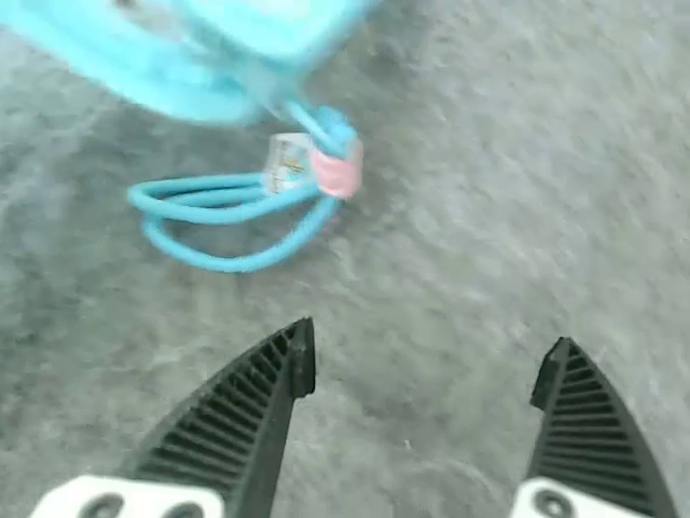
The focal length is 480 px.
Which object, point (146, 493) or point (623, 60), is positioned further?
point (623, 60)

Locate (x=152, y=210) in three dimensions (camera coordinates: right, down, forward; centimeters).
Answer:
(-7.8, -1.9, 18.7)

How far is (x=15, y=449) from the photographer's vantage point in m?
0.170

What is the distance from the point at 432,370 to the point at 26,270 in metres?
0.162

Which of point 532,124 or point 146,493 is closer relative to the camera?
point 146,493

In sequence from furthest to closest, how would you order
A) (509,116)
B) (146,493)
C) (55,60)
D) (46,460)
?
(509,116) → (55,60) → (46,460) → (146,493)

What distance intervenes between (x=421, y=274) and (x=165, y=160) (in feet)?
0.384

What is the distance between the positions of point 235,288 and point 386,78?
0.394 ft

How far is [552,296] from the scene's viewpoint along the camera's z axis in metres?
0.221

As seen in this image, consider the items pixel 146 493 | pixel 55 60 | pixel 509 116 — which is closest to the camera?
pixel 146 493

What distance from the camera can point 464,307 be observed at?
0.212 meters

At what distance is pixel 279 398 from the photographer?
0.105 m

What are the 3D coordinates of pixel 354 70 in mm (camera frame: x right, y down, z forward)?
(-1, -87, 226)

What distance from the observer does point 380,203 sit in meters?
0.215

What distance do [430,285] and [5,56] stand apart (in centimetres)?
19.9

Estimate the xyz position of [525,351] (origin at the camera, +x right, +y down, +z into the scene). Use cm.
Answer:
(7.4, 4.0, 21.3)

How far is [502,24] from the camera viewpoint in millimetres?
248

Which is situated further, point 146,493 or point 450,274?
point 450,274

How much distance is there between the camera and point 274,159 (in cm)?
20.5

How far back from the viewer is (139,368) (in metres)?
0.183

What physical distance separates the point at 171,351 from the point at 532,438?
151mm

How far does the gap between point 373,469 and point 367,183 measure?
0.389 feet

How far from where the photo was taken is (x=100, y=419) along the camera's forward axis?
0.582ft
